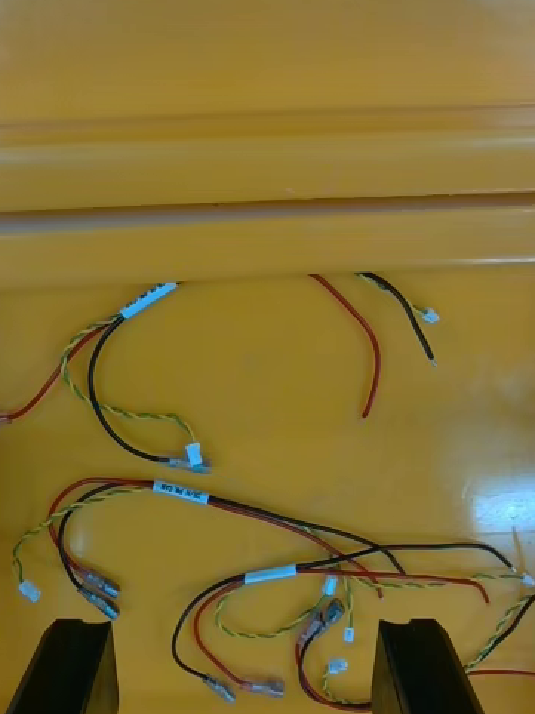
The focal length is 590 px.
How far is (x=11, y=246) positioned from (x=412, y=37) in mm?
138

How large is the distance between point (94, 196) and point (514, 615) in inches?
10.56

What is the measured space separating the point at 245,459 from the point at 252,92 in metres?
0.138

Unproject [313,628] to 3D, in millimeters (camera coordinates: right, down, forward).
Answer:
(21, 126, 272)

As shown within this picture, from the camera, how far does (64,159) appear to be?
0.134 meters

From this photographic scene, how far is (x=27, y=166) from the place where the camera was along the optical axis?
0.439 feet

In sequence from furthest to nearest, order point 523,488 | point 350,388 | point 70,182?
point 523,488 > point 350,388 > point 70,182

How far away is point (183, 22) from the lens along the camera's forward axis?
7.03 inches

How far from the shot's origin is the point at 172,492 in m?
0.240

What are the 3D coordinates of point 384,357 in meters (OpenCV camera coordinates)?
(0.045, 0.000, 0.226)

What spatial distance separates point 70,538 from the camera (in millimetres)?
251

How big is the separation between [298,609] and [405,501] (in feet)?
0.244

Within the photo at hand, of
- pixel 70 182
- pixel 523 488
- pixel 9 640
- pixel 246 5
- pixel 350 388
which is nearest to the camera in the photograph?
pixel 70 182

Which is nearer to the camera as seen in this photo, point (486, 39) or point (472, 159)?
point (472, 159)

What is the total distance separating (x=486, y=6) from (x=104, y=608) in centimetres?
27.5

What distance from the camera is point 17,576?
0.258m

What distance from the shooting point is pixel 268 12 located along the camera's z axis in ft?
0.586

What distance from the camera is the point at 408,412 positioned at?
23.5cm

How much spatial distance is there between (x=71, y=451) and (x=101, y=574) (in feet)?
0.210

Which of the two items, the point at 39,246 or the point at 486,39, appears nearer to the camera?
the point at 39,246

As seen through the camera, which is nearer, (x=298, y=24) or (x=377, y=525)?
(x=298, y=24)

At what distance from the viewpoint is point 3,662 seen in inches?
10.96

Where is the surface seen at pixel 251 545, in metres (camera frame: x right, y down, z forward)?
(-0.007, 0.083, 0.257)
